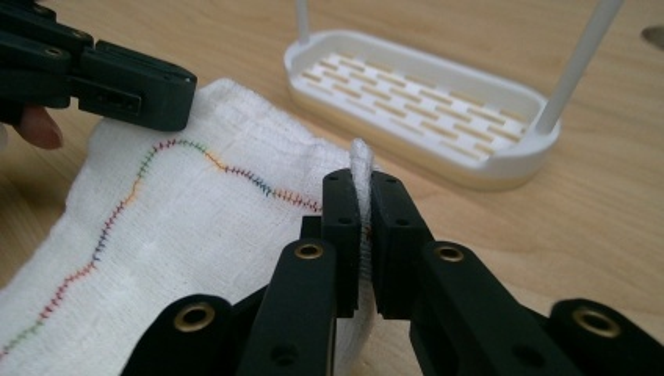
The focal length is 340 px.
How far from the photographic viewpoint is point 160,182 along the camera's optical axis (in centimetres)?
13.4

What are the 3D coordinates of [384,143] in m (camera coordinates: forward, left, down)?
(0.193, -0.030, -0.025)

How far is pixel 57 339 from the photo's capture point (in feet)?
0.341

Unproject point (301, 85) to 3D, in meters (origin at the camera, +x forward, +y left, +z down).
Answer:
(0.214, 0.019, -0.064)

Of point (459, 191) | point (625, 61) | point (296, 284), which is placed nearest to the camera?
point (296, 284)

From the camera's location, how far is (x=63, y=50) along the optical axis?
12.4cm

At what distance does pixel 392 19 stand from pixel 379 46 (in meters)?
0.100

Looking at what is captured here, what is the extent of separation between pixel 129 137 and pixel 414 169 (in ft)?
0.451

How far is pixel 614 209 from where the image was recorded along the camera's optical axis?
0.539 ft

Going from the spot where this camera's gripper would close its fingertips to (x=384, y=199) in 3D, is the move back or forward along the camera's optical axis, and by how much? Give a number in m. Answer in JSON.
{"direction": "back", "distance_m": 0.024}

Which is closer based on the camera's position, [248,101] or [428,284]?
[428,284]

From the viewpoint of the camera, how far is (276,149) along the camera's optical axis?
128mm

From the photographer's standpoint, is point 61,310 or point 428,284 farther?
point 61,310

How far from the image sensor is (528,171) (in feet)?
0.547

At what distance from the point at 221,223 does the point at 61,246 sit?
73 mm

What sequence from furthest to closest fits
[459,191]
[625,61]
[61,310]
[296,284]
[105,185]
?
[625,61], [459,191], [105,185], [61,310], [296,284]

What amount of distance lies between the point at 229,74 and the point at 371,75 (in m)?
0.110

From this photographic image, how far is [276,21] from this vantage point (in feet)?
1.032

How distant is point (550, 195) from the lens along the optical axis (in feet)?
0.562

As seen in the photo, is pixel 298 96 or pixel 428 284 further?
pixel 298 96

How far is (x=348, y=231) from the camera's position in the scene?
77 mm

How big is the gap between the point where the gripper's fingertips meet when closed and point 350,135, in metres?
0.100

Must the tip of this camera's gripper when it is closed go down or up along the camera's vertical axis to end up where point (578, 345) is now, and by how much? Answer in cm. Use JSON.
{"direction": "down", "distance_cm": 1.7}

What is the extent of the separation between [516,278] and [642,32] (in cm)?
27.2

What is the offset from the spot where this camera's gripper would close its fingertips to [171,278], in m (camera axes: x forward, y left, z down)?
(0.002, 0.063, 0.024)

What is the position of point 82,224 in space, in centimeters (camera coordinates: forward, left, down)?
(13.8, 10.2, 1.5)

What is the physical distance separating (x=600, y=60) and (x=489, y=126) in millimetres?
142
